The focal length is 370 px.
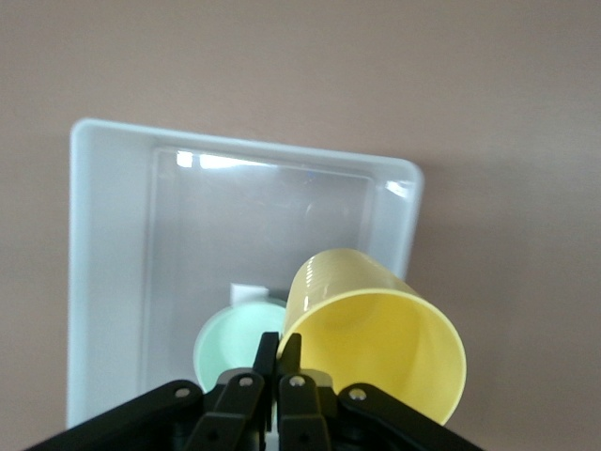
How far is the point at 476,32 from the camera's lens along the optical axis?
0.323m

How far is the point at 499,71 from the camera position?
328 millimetres

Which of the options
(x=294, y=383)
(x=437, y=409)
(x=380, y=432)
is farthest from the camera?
(x=437, y=409)

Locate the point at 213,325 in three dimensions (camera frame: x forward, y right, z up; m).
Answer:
(0.351, -0.087, -0.093)

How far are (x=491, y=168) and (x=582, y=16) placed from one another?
148 millimetres

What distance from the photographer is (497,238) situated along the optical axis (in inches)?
13.89

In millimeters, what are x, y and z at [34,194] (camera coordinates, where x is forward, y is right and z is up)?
(362, -270, 35)

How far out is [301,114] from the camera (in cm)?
34.0

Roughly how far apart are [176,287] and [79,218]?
13.3cm

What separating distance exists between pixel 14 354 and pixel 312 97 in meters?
0.416

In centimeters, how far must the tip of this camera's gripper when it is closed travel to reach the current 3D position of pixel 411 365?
6.9

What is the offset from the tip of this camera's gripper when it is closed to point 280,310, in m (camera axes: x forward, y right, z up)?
(0.202, -0.013, -0.019)

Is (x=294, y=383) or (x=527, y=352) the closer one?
(x=294, y=383)

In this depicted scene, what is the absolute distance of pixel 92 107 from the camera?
1.134 feet

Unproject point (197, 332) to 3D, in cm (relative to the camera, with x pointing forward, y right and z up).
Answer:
(38.0, -11.1, -10.7)

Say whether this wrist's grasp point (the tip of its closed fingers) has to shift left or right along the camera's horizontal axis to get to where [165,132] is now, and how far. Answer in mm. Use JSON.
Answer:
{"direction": "left", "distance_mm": 85}

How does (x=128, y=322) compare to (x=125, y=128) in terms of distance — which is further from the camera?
(x=128, y=322)

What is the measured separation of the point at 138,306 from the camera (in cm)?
37.3

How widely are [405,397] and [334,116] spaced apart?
0.817 ft

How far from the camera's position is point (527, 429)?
1.265 ft

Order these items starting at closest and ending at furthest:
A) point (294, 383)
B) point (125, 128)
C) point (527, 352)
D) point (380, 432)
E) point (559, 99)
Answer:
point (380, 432) < point (294, 383) < point (125, 128) < point (559, 99) < point (527, 352)

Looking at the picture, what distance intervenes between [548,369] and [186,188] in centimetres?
41.3

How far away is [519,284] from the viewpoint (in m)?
0.360

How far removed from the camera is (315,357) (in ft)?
0.682

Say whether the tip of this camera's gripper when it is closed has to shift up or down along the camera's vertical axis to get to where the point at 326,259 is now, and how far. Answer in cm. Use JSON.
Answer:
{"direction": "up", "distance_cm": 4.5}

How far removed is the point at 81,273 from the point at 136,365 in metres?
0.158

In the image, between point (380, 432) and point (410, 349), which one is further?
point (410, 349)
